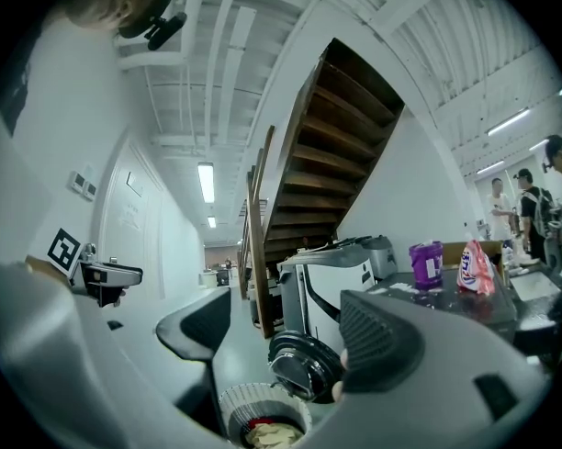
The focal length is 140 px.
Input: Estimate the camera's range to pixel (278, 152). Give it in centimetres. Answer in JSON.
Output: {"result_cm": 145.3}
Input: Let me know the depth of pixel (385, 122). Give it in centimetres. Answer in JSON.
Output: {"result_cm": 118.1}
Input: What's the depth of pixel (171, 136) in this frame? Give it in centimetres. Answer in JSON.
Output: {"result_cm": 103.5}
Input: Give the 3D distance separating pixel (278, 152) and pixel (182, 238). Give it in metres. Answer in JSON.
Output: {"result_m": 2.562}
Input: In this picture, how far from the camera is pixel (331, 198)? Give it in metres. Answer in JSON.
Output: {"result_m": 1.812}
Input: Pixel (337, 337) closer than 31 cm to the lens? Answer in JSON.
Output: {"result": false}
